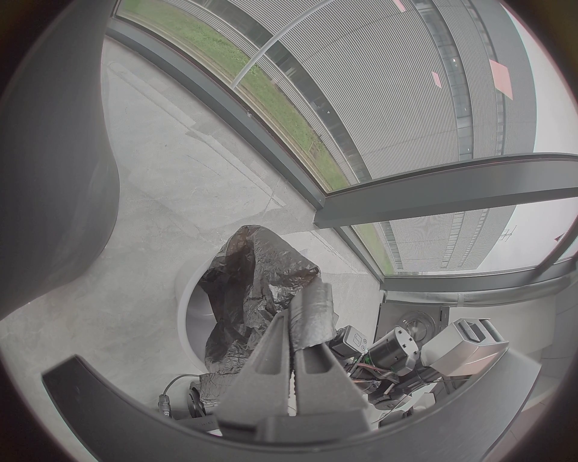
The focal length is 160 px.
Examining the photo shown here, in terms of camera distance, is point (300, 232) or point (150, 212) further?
point (300, 232)

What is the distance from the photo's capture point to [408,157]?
0.435 m

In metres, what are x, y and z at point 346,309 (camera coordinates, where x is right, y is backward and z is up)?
(0.389, -0.953, -0.524)

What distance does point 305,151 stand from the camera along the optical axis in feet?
1.879

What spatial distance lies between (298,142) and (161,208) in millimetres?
502

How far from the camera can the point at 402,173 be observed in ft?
1.639

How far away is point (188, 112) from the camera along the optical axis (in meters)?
0.346

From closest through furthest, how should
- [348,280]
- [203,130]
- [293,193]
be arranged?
[203,130] < [293,193] < [348,280]

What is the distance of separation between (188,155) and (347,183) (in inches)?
24.16

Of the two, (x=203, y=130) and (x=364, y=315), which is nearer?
(x=203, y=130)

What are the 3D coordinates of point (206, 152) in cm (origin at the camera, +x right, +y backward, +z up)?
(-24.1, -39.6, 23.0)

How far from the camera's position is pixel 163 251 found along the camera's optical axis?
12.21 inches

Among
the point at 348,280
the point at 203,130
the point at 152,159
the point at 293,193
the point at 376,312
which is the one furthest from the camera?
the point at 376,312

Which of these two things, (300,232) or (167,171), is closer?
(167,171)

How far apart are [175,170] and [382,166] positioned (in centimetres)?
67.7

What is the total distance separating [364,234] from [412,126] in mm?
746

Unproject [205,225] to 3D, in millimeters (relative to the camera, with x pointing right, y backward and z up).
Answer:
(-227, -392, 17)

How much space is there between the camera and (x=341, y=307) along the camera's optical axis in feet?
2.963

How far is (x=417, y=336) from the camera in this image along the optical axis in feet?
3.747

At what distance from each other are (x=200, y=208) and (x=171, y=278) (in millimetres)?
193

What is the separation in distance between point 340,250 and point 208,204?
768 mm

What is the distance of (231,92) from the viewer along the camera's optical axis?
395 millimetres

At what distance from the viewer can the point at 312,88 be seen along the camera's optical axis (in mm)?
350
